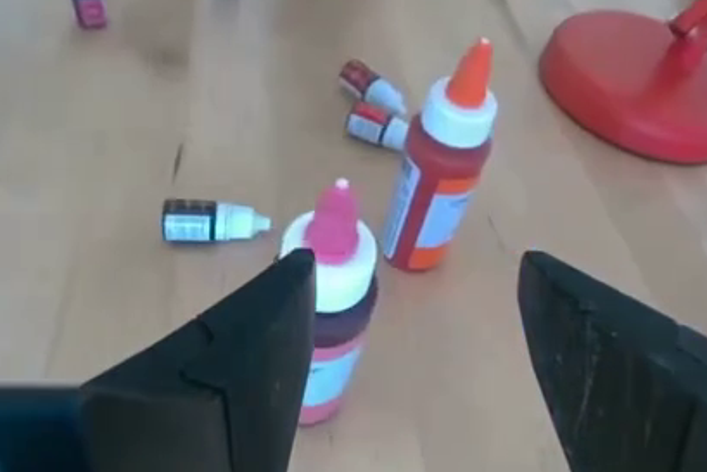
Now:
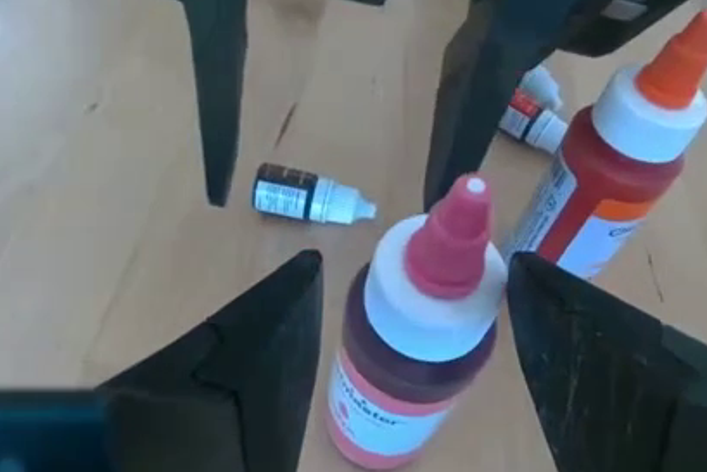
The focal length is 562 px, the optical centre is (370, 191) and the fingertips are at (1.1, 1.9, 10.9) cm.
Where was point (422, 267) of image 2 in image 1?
[316, 245]
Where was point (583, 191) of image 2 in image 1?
[426, 177]
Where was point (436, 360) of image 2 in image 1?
[334, 310]
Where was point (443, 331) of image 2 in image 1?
[336, 288]
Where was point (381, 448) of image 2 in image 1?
[314, 399]
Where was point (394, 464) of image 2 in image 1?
[326, 413]
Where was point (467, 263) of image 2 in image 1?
[345, 237]
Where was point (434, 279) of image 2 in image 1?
[324, 252]
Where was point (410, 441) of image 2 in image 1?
[334, 388]
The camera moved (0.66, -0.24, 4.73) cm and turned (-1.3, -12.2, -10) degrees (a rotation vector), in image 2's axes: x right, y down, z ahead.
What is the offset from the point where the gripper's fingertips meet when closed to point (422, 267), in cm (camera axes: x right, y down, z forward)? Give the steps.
Match in image 1: (316, 245)
Lens distortion: small
Corrected for the turn = (316, 245) rotated by (1.3, 12.2, 10) degrees = (428, 232)
Shift in y = 232 - 267 = -35 px
Pixels from centre = 232 - 191 = 41 px
Depth = (focal length * move down - pixels from centre * move ahead) / shift = (562 * (-0.24) - 41 * 4.73) / (-35) = (-134.88 - 193.93) / (-35) = -328.81 / (-35) = 9.4 cm
Right of the camera = (x - centre x) * depth / focal length = (422 - 370) * 9.4 / 562 = 0.9 cm
Down from the camera = (y - centre y) * depth / focal length = (267 - 191) * 9.4 / 562 = 1.3 cm
From the fingertips = (right, down, depth) - fingertips = (0.9, 1.3, 9.4) - (1.1, 1.9, 10.9) = (-0.2, -0.6, -1.5) cm
Would closing now pinch that exact spot? maybe
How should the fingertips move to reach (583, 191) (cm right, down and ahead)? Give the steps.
Match in image 1: (426, 177)
Lens distortion: small
Corrected for the turn = (426, 177) rotated by (1.3, 12.2, 10) degrees = (554, 184)
Shift in x = 554 - 583 = -29 px
Pixels from centre = 554 - 370 = 184 px
Depth = (focal length * move right - pixels from centre * move ahead) / shift = (562 * 0.66 - 184 * 4.73) / (-29) = (370.92 - 870.32) / (-29) = -499.4 / (-29) = 17.2 cm
Right of the camera = (x - centre x) * depth / focal length = (583 - 370) * 17.2 / 562 = 6.5 cm
Down from the camera = (y - centre y) * depth / focal length = (191 - 191) * 17.2 / 562 = 0.0 cm
From the fingertips = (right, down, depth) - fingertips = (6.5, 0.0, 17.2) - (1.1, 1.9, 10.9) = (5.4, -1.9, 6.3) cm
Would closing now pinch that exact spot? no
